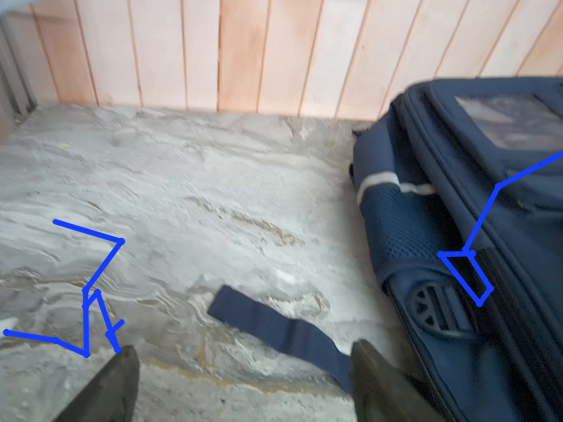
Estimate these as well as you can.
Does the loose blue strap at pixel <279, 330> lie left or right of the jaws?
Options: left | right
right
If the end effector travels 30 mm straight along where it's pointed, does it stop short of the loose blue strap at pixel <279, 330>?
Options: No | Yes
Yes
